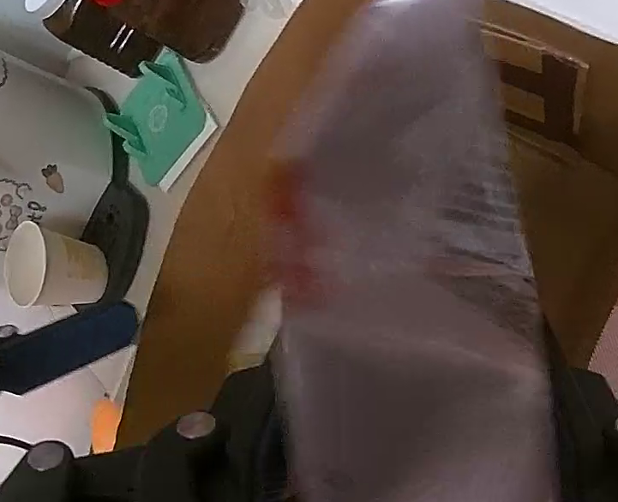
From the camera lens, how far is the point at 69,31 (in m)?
0.391

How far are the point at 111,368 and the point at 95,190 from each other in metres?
0.157

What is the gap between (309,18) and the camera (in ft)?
0.671

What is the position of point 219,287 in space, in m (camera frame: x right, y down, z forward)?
(-0.036, 0.015, 0.212)

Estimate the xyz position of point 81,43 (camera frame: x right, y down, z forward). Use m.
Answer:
(-0.209, -0.171, 0.409)

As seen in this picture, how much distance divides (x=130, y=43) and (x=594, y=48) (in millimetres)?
408

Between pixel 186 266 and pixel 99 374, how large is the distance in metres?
0.304

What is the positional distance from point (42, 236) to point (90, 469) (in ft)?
1.122

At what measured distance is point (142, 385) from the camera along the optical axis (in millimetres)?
223

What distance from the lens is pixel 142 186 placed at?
0.454 metres

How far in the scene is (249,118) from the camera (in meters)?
0.206

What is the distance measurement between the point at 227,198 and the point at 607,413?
0.532 ft

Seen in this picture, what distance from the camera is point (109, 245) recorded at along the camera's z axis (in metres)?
0.439

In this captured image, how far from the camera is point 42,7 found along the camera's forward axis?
0.360 meters

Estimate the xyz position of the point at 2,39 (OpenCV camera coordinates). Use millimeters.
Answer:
(-351, -209, 475)

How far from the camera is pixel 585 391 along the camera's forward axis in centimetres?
8.2

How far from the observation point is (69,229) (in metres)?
0.440

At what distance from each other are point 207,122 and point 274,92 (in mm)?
222
